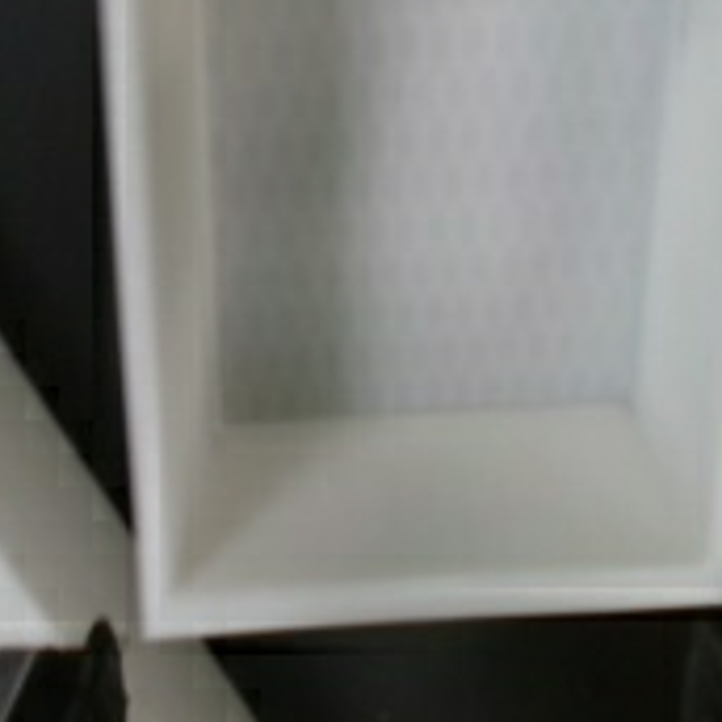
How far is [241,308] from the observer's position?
14.9 centimetres

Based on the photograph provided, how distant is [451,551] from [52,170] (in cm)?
9.6

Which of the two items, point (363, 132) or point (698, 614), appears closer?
point (363, 132)

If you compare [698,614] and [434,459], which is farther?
[698,614]

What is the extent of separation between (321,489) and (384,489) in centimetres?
1.3

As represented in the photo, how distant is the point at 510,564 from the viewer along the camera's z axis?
0.126 m

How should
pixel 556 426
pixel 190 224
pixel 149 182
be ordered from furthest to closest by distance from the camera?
pixel 556 426 > pixel 190 224 > pixel 149 182

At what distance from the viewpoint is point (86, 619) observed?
139 millimetres

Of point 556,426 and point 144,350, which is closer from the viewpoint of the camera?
point 144,350

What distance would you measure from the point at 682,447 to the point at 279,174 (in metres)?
0.090

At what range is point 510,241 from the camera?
14.7cm

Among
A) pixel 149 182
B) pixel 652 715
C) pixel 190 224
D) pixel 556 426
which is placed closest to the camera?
pixel 149 182

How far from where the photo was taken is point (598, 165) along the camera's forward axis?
5.67 inches

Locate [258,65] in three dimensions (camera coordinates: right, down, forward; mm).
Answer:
(-22, -35, 138)

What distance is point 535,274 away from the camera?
0.149 m

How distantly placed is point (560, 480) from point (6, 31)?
0.127m

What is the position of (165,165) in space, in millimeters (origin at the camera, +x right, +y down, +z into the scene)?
(-34, -19, 115)

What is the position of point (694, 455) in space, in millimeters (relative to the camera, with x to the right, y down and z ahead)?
(65, 10, 130)

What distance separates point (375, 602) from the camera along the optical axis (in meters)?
0.122

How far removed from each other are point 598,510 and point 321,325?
63 mm

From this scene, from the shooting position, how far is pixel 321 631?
0.554 ft

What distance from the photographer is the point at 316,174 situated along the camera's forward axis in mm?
143

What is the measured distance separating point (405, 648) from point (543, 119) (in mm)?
81
